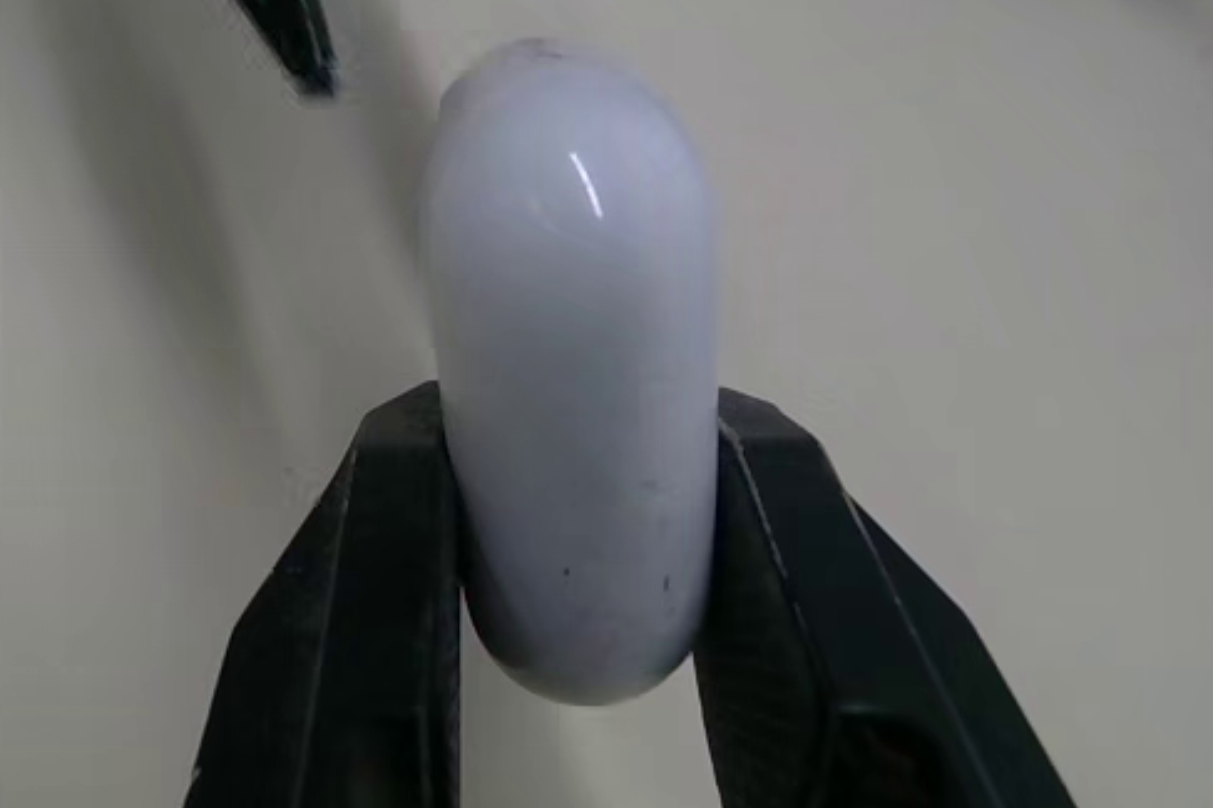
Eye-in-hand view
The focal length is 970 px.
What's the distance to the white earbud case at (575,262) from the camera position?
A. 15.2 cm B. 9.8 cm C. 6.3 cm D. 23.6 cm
C.
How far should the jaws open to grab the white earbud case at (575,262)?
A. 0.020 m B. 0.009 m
A.
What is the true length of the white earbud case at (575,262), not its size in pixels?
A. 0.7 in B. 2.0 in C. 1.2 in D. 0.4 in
B.
